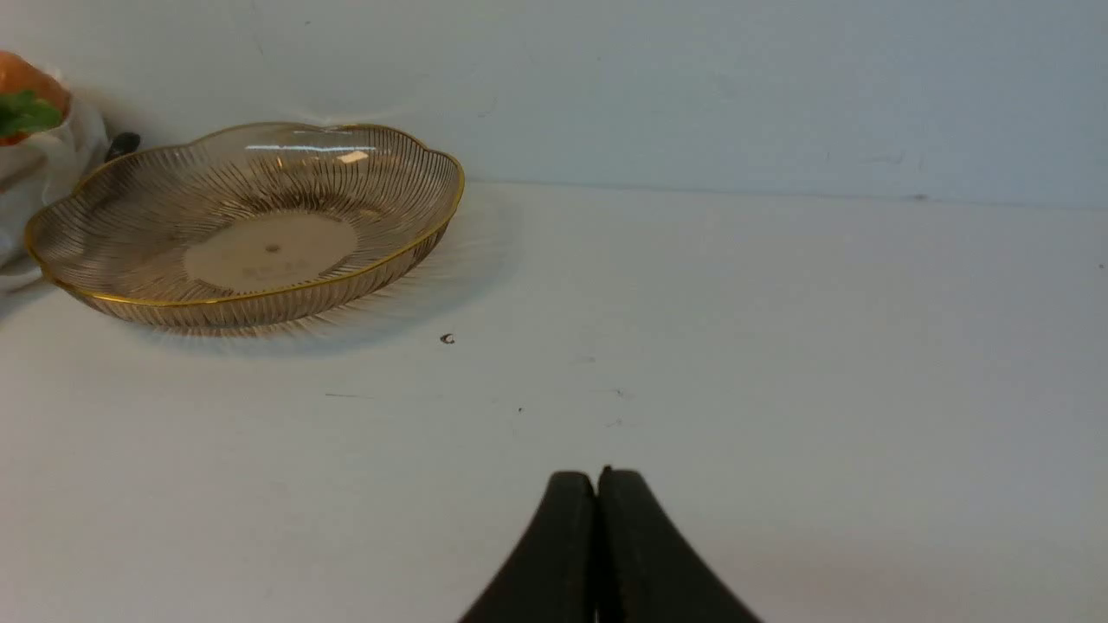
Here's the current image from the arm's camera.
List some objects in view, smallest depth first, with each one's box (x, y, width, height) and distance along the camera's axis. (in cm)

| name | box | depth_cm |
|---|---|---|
| white plastic bag | [0, 97, 107, 195] | 47.2 |
| green leaf | [0, 90, 62, 48] | 48.1 |
| orange vegetable | [0, 50, 70, 96] | 48.7 |
| amber glass bowl | [26, 123, 438, 205] | 52.2 |
| black plastic object | [104, 132, 37, 31] | 57.4 |

